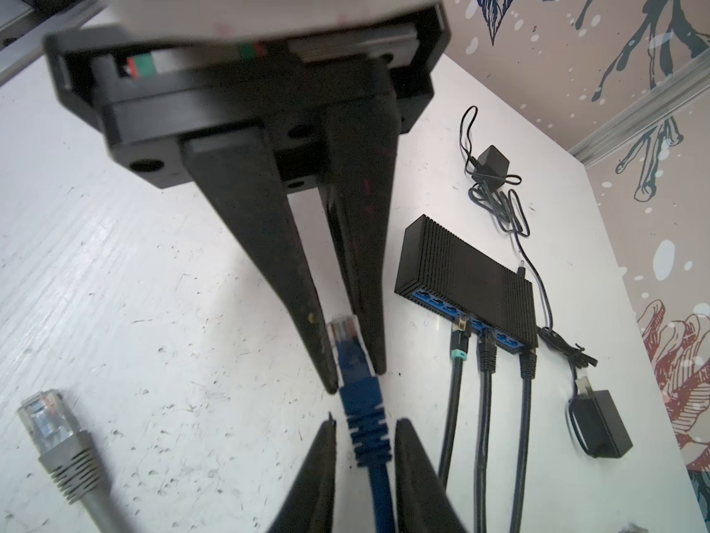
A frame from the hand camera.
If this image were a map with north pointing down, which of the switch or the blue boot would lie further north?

the blue boot

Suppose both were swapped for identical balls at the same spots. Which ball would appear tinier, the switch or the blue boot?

the switch

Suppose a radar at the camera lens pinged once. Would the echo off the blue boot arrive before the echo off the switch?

yes

